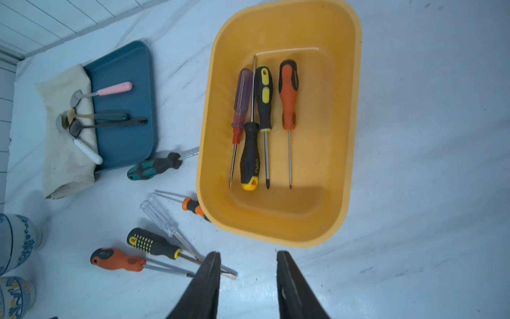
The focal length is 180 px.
### Farther from the gripper's fingertips: the black-and-yellow screwdriver seen at [263, 87] or the yellow-orange plastic storage box seen at [309, 31]?
yellow-orange plastic storage box

### The orange-and-black-handled screwdriver seen at [289, 81] vs. the orange screwdriver seen at [109, 258]: which is closer to the gripper fingertips?
orange-and-black-handled screwdriver

